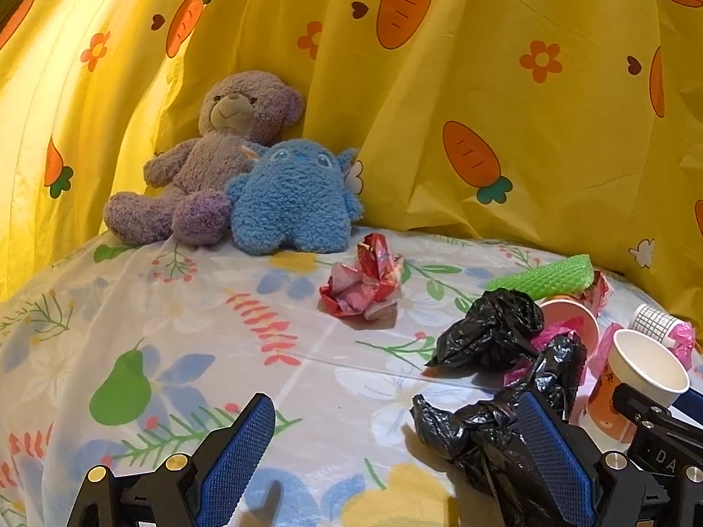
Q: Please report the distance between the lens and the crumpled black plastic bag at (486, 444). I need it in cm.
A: 14.7 cm
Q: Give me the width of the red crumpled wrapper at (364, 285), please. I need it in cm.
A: 6.5 cm
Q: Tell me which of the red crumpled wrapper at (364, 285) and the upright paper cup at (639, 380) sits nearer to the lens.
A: the upright paper cup
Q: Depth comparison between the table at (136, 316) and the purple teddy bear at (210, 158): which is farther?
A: the purple teddy bear
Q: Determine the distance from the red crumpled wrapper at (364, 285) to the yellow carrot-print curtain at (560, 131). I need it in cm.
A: 41.0 cm
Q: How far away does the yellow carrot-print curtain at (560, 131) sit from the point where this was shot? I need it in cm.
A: 40.8 cm
